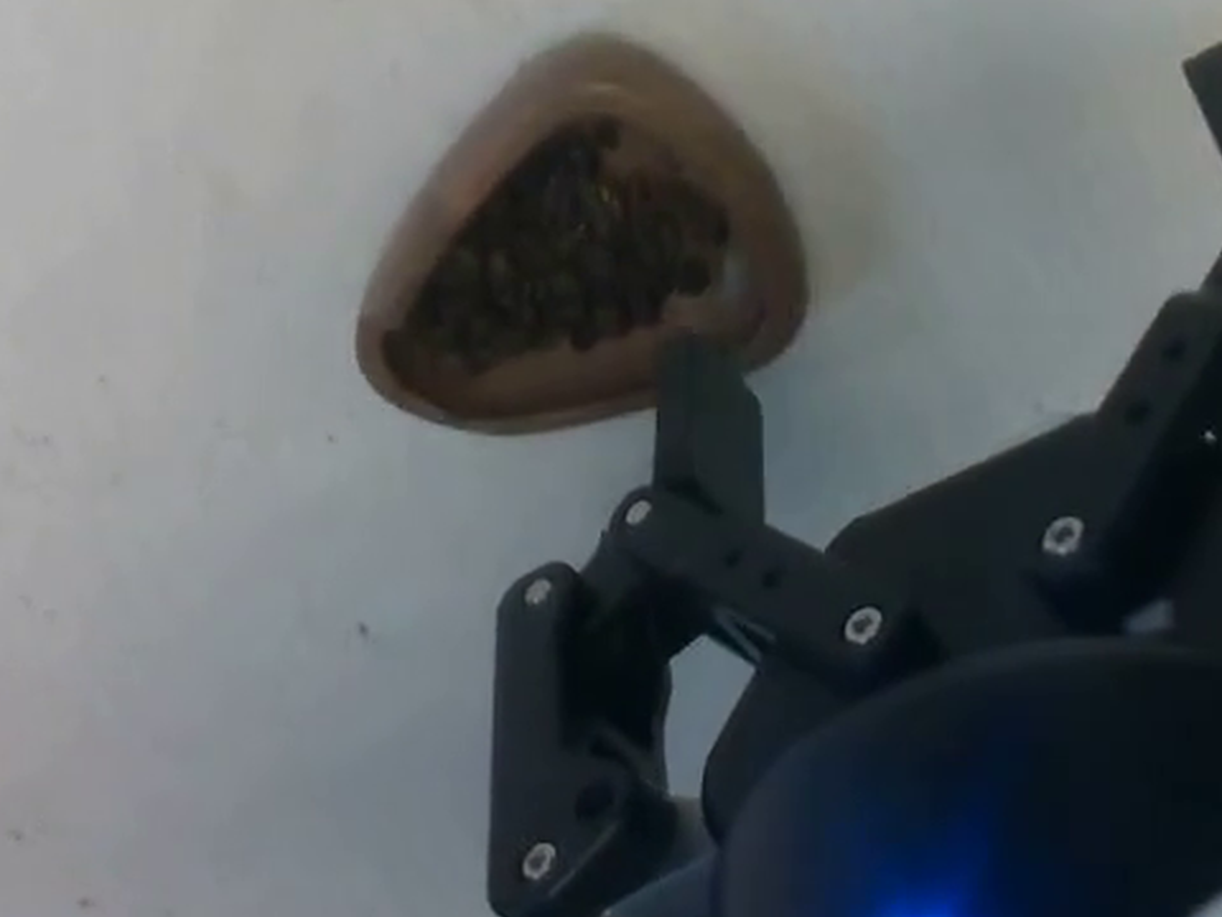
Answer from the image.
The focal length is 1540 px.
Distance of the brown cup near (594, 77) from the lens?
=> The camera is 28.5 cm from the brown cup near (594, 77).
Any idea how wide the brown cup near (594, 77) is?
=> About 8.8 cm, judging by the image.
